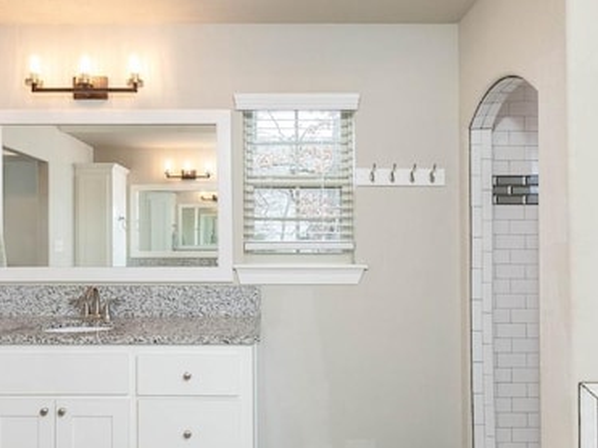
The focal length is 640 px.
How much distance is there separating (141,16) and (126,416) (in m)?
1.88

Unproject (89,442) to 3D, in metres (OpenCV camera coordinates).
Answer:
(-0.83, 0.87, 2.43)

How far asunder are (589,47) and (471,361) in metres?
1.57

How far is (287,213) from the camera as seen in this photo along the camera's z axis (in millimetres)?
3270

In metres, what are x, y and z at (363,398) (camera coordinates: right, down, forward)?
(0.32, 0.89, 3.23)

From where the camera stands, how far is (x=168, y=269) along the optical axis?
316 centimetres

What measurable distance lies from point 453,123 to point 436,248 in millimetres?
644

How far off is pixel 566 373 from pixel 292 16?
2.02 metres

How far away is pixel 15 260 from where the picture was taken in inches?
123

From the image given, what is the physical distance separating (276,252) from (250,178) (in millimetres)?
401

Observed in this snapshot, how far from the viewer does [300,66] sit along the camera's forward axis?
3.27 meters

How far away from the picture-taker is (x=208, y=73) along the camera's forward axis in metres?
3.23

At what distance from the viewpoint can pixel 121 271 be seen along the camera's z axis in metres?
3.13

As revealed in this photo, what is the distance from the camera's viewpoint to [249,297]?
3.18 meters

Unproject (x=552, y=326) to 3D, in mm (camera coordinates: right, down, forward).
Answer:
(879, 360, 2274)

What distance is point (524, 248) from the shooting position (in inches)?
136

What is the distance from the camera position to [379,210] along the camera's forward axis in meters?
3.28

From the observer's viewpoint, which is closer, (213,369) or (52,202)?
(213,369)

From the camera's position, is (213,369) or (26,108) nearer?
(213,369)

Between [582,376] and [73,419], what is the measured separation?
6.12 ft
